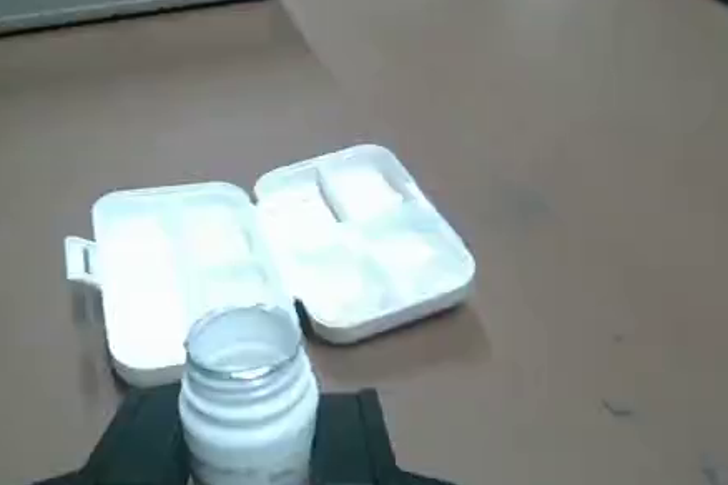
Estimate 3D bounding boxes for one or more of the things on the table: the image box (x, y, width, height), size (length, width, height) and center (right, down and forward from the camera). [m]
white pill box: [65, 145, 410, 240], [0.162, 0.108, 0.030], [-0.045, 0.006, 0.288] m

